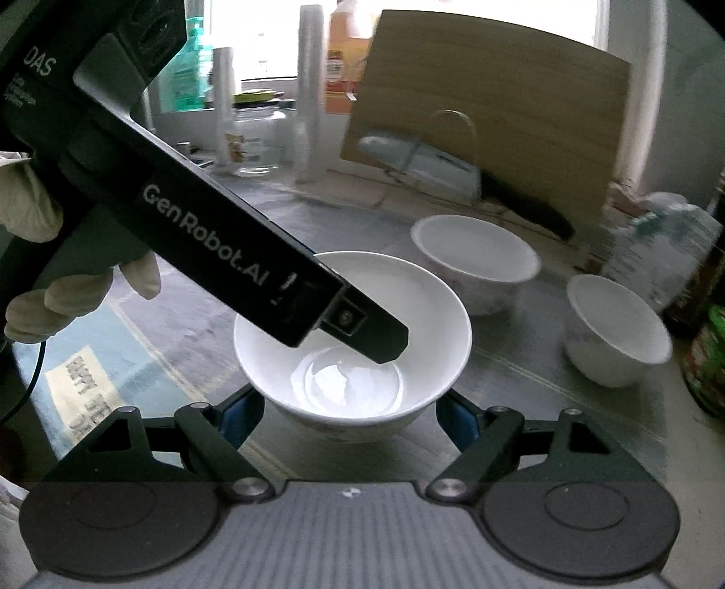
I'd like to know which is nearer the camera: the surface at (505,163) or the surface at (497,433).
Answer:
Going with the surface at (497,433).
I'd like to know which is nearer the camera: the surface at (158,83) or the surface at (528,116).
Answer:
Going with the surface at (528,116).
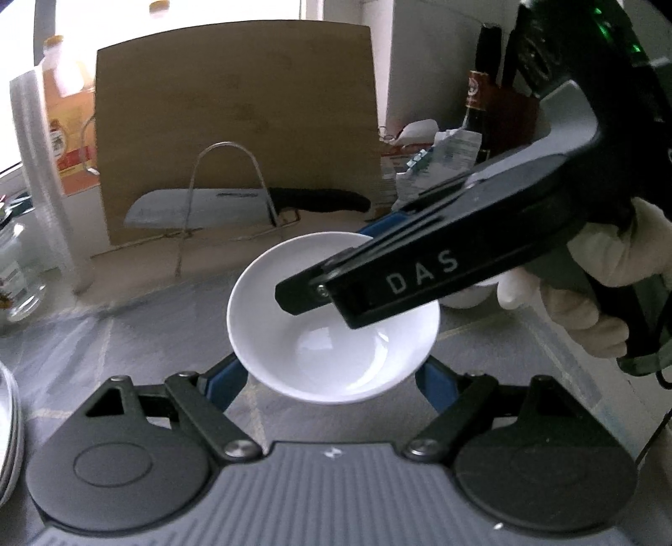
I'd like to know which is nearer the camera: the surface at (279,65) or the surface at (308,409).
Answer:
Going with the surface at (308,409).
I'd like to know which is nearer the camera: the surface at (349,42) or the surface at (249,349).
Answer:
Going with the surface at (249,349).
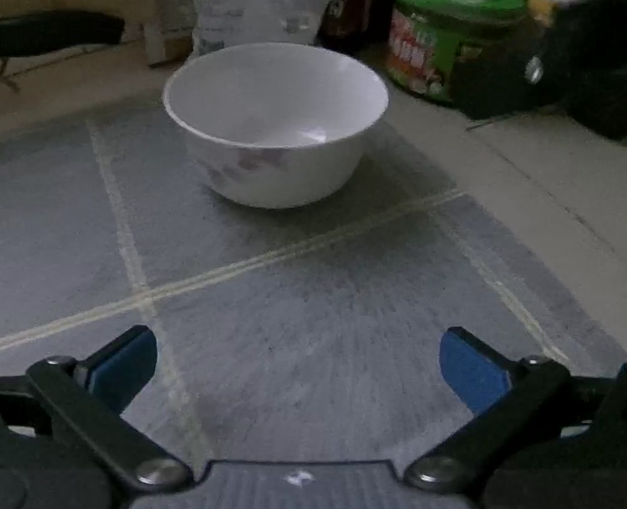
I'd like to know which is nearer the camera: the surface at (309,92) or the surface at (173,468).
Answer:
Going with the surface at (173,468).
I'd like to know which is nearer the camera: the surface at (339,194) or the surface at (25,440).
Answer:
Going with the surface at (25,440).
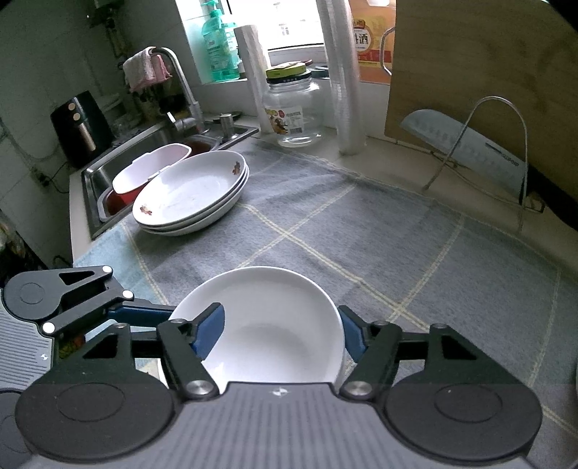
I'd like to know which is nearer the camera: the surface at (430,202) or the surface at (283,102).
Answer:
Going with the surface at (430,202).
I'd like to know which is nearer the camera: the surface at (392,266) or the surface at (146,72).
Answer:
Going with the surface at (392,266).
